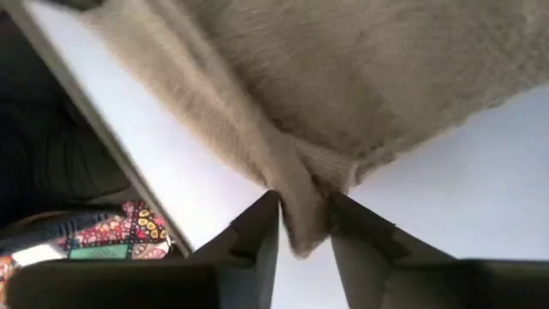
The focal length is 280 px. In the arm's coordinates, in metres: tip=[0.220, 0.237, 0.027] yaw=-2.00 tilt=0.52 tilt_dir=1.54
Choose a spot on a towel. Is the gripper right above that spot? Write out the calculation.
Towel: at (302, 202)
Going straight down, the gripper lands at: (302, 202)
Gap right in the image ≈ 0.000 m
Gap up in the image ≈ 0.000 m
Image right, in the arm's axes = (cos(yaw), sin(yaw)) = (cos(-2.00), sin(-2.00)) = (-0.416, -0.909)
Image up, in the arm's axes = (-sin(yaw), cos(yaw)) = (0.909, -0.416)
Move = gap right × image right + gap up × image up = 0.000 × (-0.416, -0.909) + 0.000 × (0.909, -0.416) = (0.000, 0.000) m
New position = tip + move = (0.220, 0.237) + (0.000, 0.000) = (0.220, 0.237) m
Length of the move = √(0.000² + 0.000²) = 0.000 m
Lined up (within 0.02 m)? 0.000 < 0.02, so yes
